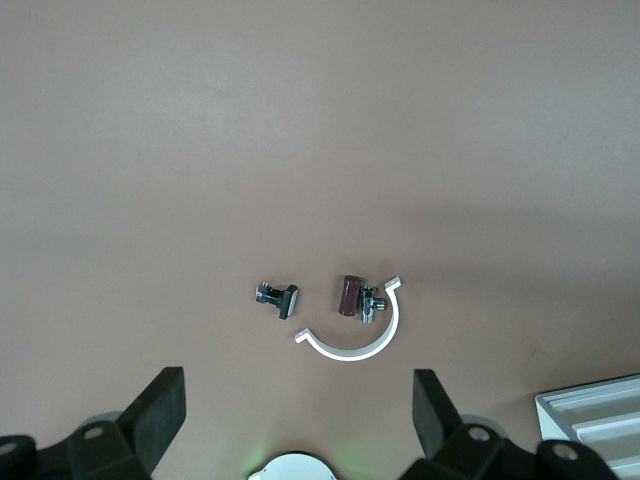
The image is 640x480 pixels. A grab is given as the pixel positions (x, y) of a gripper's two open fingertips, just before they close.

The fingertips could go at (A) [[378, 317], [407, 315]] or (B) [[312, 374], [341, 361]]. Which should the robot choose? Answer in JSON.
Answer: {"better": "A", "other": "misses"}

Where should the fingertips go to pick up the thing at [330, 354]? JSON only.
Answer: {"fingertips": [[376, 316], [406, 332]]}

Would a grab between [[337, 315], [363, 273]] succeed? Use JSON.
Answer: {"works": true}

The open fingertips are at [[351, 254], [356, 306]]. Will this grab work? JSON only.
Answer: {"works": false, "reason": "finger_hits_object"}

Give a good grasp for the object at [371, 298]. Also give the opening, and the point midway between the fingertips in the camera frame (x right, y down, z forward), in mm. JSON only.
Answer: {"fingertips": [[352, 317], [370, 280]], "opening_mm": 72, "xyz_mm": [62, 90, 634]}

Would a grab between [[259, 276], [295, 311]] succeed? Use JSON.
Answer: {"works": false, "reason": "slips"}

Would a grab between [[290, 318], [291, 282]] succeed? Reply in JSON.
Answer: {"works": true}

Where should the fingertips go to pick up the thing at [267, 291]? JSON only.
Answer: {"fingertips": [[282, 321], [283, 279]]}

